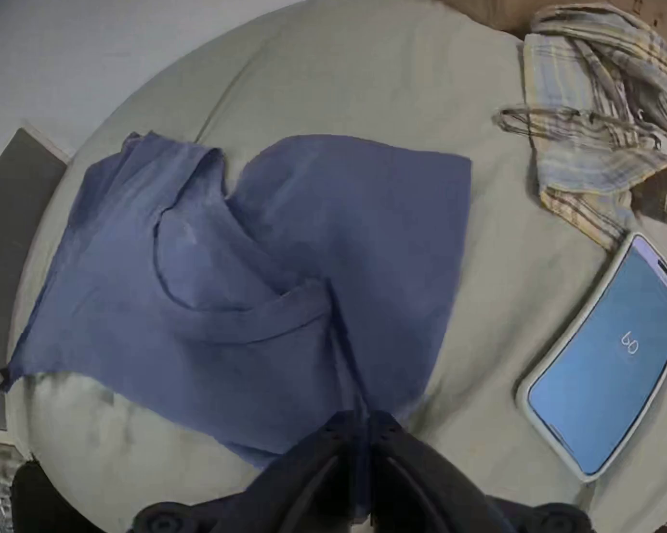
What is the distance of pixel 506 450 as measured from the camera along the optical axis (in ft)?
0.31

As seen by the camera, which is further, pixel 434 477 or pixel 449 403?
pixel 449 403

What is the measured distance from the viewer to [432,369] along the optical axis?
0.12m

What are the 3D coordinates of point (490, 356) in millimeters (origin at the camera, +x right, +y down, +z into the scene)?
(80, 44, 117)

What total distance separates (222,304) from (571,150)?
271 millimetres

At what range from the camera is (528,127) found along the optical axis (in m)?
0.17

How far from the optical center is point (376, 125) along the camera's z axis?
208 mm

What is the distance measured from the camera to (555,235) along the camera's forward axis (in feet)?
0.43

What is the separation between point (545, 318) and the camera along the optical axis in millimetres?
115

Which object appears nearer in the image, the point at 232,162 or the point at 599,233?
the point at 599,233

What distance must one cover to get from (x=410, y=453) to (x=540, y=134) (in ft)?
0.78

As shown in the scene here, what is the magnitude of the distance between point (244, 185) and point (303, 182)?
0.176ft

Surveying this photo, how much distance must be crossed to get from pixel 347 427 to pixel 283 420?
58 millimetres

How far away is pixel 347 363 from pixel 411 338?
0.04 m

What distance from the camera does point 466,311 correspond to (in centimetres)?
13.1

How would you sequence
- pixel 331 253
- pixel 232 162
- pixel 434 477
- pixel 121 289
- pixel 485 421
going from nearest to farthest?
pixel 434 477 < pixel 485 421 < pixel 331 253 < pixel 121 289 < pixel 232 162

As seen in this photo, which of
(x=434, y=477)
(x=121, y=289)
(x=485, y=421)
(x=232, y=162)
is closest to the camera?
(x=434, y=477)

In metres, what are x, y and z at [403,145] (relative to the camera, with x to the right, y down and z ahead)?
(0.051, -0.094, 0.192)

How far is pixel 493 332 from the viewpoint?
4.82 inches

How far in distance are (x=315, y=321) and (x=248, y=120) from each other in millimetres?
243

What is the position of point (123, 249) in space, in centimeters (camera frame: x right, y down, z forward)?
(-19.7, -2.2, 21.0)

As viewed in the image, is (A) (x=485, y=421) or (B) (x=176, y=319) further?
(B) (x=176, y=319)

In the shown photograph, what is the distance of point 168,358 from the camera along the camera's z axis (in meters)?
0.16
